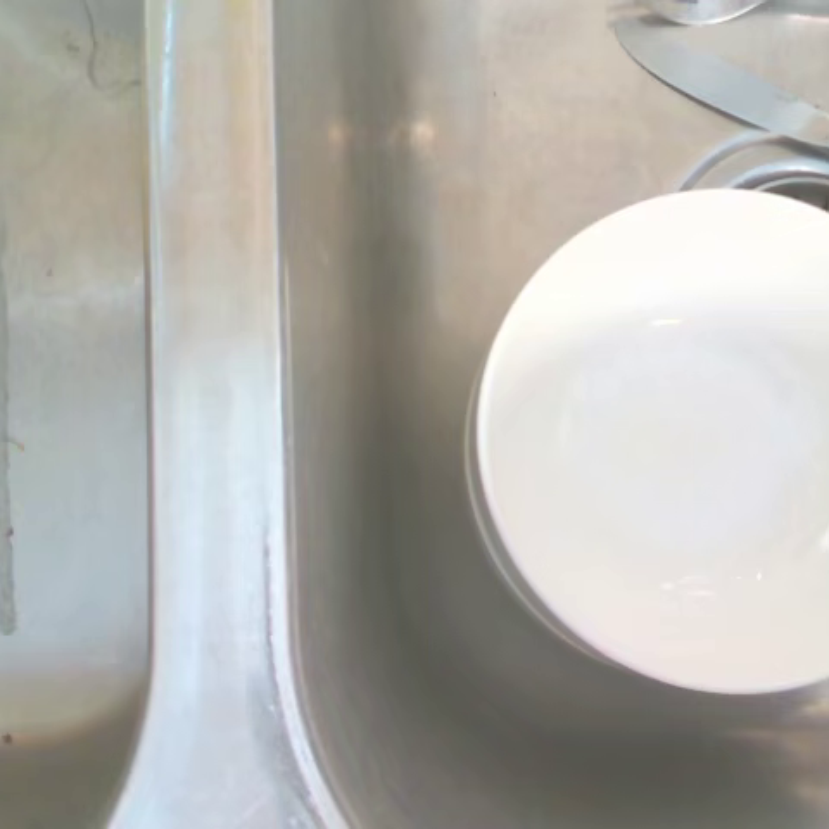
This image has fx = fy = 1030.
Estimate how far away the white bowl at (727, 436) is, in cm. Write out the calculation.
True size ~ 15.7 cm
Opposite edges: (642, 672), (814, 208)
Size in pixels = sqrt((814 - 642)**2 + (672 - 208)**2) = 495 px
Depth = focal length * true size / size in pixels = 1030 * 15.7 / 495 = 32.7 cm
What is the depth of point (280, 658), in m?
0.240
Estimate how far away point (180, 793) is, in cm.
23.6
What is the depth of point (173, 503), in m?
0.242
